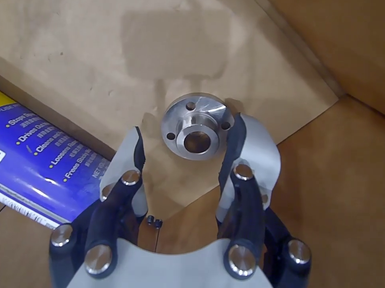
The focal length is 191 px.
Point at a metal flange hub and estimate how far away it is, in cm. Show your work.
Location: (195, 129)
Endpoints: (182, 157), (209, 94)
Span in the image = sqrt((209 - 182)^2 + (157 - 94)^2) = 69 px
Real span: about 5.2 cm
Distance from the camera = focal length * real span / span in the image = 191 * 5.2 / 69 = 14.4 cm
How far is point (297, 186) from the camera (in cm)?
11.7
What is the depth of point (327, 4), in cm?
6.2
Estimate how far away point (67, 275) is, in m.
0.061
